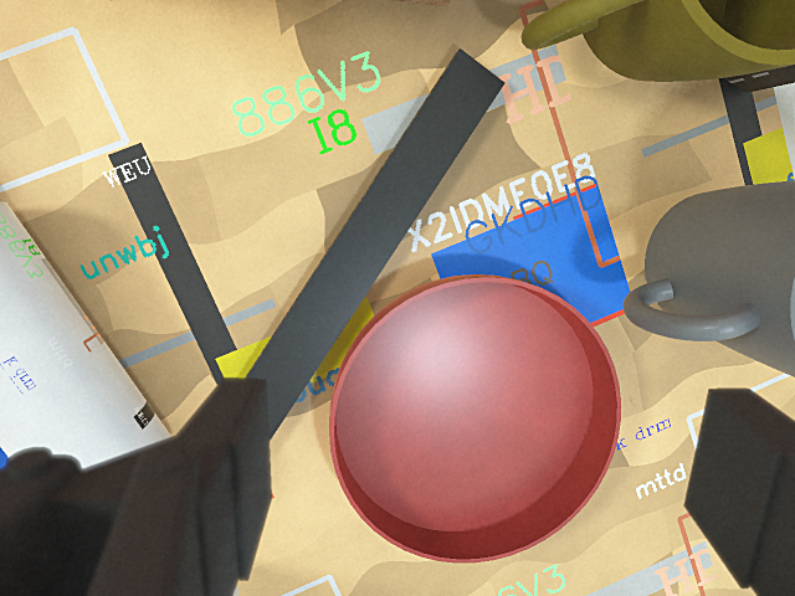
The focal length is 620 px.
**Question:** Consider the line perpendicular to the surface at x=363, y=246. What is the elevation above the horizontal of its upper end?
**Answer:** approx. 90°

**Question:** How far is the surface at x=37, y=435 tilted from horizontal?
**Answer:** approx. 3°

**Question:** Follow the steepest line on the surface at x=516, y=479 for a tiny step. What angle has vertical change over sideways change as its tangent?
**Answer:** approx. 0°

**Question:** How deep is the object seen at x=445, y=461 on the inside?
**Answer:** approx. 0.9 inches

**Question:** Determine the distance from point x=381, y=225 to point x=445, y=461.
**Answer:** approx. 4.9 inches

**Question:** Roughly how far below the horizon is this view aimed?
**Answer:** approx. 77°

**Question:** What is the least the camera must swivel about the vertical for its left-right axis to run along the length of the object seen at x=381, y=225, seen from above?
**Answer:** approx. 56°

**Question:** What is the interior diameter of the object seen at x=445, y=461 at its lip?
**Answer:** approx. 5.4 inches

